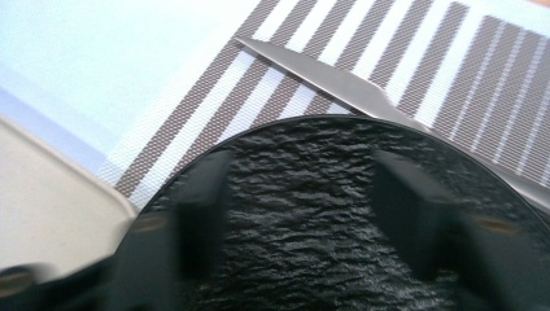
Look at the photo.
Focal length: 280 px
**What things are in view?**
A knife, a striped mat, a round black textured object, and a pale item at the left edge

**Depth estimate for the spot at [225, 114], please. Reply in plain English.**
Roughly 16.8 cm from the viewpoint.

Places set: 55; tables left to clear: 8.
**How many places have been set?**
55 places have been set.

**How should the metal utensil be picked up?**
Grip it by the handle and keep clear of the blade.

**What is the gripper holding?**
Nothing that can be seen

